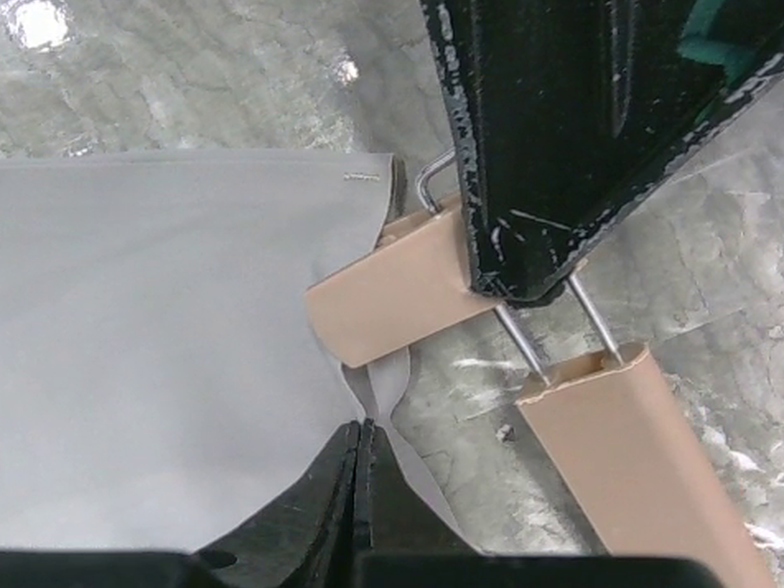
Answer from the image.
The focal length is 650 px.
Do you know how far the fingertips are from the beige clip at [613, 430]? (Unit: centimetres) 5.5
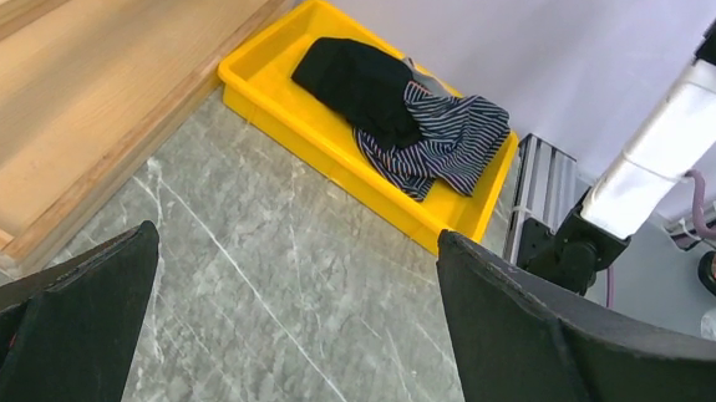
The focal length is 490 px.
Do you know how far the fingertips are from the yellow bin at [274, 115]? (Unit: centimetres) 43.6
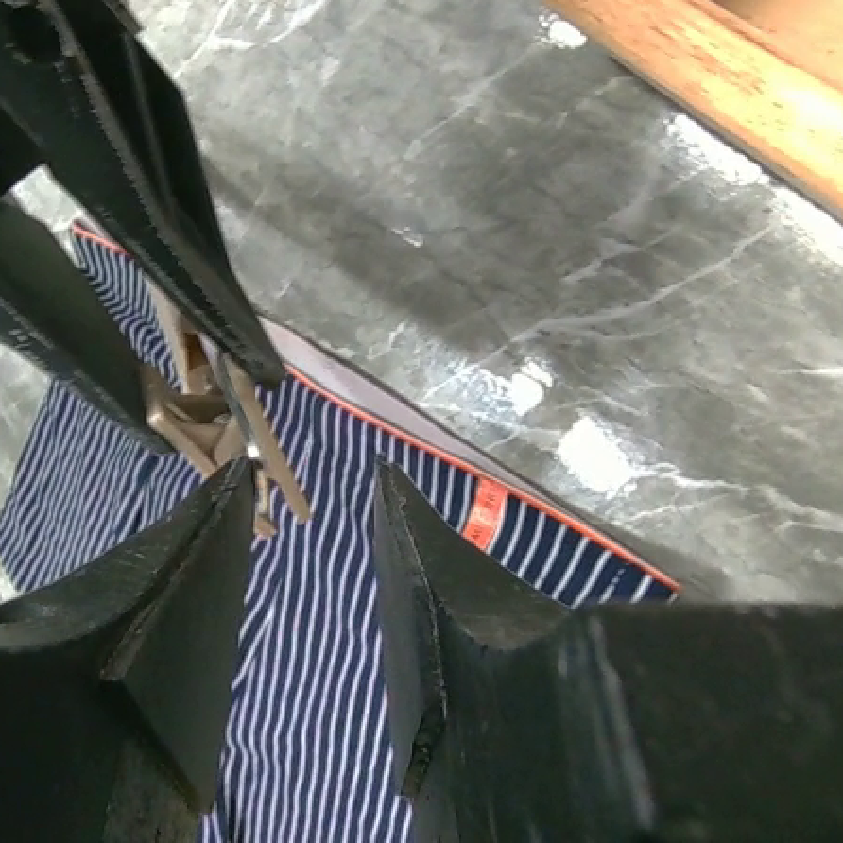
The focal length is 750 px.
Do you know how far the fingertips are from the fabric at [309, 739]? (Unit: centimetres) 18.1
